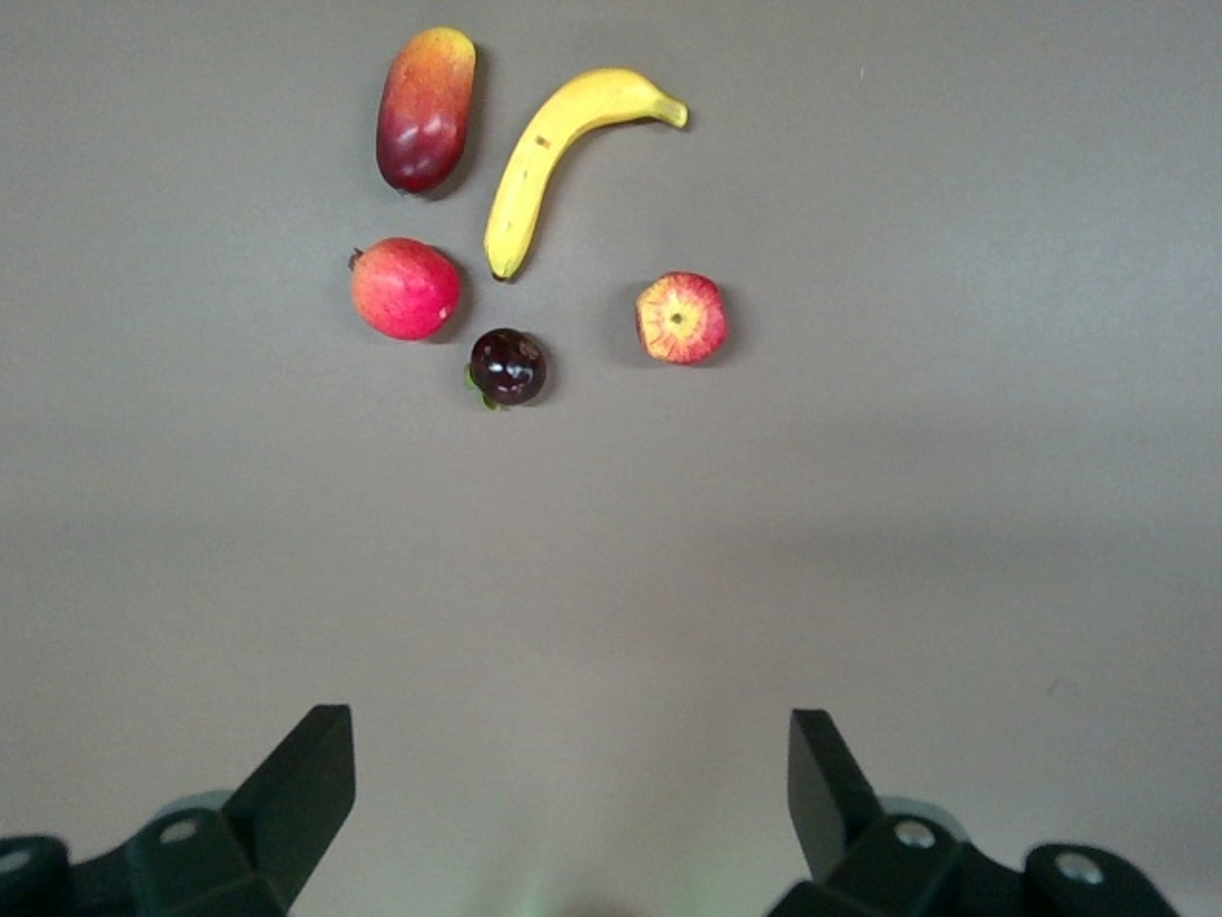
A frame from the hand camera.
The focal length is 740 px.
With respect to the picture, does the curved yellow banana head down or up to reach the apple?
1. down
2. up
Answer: 1
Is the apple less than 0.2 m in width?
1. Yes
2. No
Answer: 1
